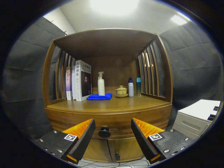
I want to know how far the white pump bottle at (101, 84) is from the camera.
49.1 centimetres
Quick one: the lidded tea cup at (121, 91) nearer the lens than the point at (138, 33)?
no
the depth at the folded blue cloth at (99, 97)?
43.4 centimetres
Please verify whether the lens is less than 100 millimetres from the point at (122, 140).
no
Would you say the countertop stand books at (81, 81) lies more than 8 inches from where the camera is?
yes
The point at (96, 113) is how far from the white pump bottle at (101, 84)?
28.7 centimetres
